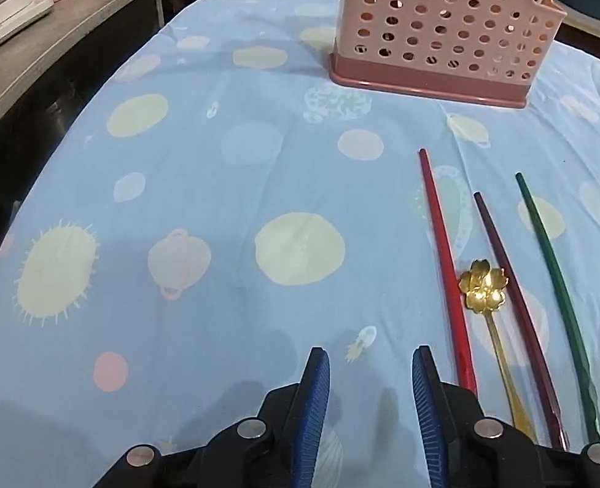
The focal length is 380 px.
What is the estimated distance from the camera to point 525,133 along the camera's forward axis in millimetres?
258

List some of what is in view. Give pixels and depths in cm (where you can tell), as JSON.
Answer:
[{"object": "red chopstick", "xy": [446, 265], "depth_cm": 18.5}, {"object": "holder", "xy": [441, 25], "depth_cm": 23.5}, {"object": "wooden shelf", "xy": [0, 93]}]

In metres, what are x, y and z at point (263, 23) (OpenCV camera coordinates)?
(-0.049, -0.240, 0.363)

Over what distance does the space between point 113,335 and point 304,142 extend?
0.163m

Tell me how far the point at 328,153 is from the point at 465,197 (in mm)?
90

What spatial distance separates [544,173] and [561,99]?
15.2 centimetres

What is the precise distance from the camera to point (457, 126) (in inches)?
10.08

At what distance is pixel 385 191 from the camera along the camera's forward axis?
21.7cm

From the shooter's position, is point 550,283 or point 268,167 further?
point 268,167

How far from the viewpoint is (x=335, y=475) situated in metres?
0.131

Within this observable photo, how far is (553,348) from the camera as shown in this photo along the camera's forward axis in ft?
0.513

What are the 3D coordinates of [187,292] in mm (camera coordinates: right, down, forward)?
(-56, 23, 180)

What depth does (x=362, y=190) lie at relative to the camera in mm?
218

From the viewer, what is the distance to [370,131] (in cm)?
24.9

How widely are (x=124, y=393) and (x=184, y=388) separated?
31 mm

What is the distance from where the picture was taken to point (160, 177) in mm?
226

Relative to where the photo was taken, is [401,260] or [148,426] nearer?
[148,426]

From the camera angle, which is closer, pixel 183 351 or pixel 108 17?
pixel 183 351
